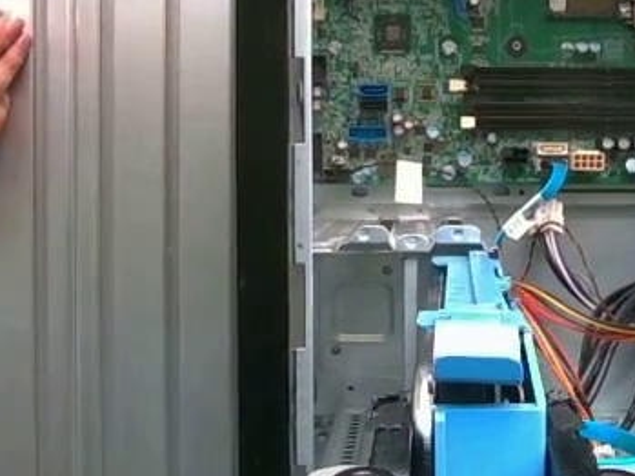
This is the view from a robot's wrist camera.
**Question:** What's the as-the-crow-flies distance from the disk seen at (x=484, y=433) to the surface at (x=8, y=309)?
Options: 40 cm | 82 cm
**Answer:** 40 cm

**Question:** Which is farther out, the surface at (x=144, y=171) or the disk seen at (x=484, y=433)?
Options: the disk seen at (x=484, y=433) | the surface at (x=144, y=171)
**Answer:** the surface at (x=144, y=171)

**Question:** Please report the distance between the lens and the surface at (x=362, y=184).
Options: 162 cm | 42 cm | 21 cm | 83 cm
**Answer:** 42 cm

